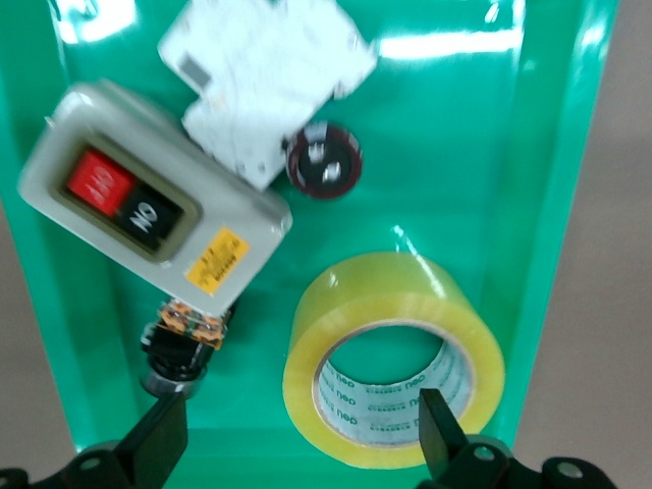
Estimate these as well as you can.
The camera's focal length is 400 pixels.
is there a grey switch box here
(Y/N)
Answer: Y
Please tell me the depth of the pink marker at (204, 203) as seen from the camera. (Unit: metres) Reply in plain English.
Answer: I don't see a pink marker.
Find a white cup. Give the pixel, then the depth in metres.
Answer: This photo doesn't show any white cup.
